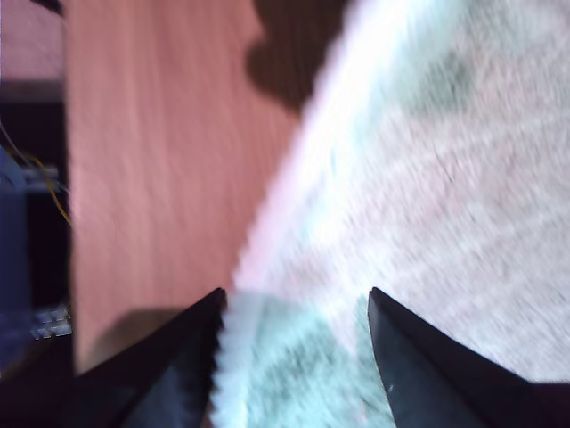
### From the camera, how far is the point at (463, 61)?
a. 10 centimetres
b. 18 centimetres
b.

### How much more distant than the point at (412, 147) is the point at (45, 146)?
a. 51 centimetres
b. 77 centimetres
a.

### Taking depth into account, what's the distance between the point at (17, 321) and the point at (463, 61)?
a. 103 centimetres
b. 46 centimetres
c. 69 centimetres
d. 154 centimetres
c.

### nearer the camera? the point at (17, 321) or the point at (485, 412)
a. the point at (17, 321)
b. the point at (485, 412)
b.

### More than 100 centimetres between the camera and the point at (36, 314)?
a. No
b. Yes
a.

### Please compute the straight-line distance between the point at (45, 146) and the point at (412, 147).
a. 69 centimetres
b. 130 centimetres
a.

### Determine the distance from the point at (36, 314) to the point at (485, 412).
a. 581 centimetres
b. 145 centimetres
c. 73 centimetres
d. 291 centimetres
c.

